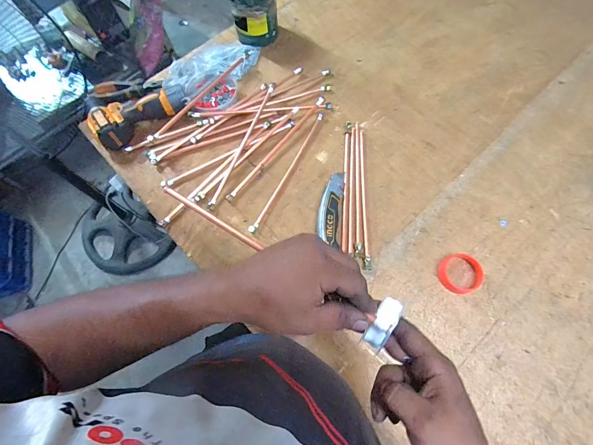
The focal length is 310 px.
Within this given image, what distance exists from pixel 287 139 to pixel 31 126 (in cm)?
149.0

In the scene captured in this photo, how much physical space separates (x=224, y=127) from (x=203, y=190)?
0.522ft

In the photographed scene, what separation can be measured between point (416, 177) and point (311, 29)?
0.48 meters

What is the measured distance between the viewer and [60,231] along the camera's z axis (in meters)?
1.49

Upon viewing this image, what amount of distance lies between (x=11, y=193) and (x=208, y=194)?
138.2 cm

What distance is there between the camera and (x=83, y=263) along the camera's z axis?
4.659 feet

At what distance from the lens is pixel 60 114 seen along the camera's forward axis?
151.4 centimetres

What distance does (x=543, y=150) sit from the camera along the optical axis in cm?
62.8

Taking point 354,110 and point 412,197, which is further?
point 354,110

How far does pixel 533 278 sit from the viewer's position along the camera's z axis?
53.9 cm

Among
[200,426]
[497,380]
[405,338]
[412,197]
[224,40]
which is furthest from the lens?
[224,40]

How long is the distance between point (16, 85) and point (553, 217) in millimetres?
2136

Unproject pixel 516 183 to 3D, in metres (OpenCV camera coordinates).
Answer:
(0.432, -0.078, 0.605)

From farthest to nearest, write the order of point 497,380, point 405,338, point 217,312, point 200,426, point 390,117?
1. point 390,117
2. point 497,380
3. point 405,338
4. point 217,312
5. point 200,426

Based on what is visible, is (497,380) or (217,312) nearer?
(217,312)

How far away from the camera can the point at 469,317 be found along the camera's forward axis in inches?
20.52

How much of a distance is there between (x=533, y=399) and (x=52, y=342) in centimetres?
63.3

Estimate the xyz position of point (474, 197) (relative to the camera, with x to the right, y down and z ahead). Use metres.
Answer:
(0.347, -0.049, 0.601)

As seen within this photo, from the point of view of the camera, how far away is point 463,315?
1.715ft

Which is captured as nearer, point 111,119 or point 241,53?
point 111,119

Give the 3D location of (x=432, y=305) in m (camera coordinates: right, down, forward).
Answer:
(0.235, 0.144, 0.533)

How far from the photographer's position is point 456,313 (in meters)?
0.53

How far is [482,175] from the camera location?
617mm
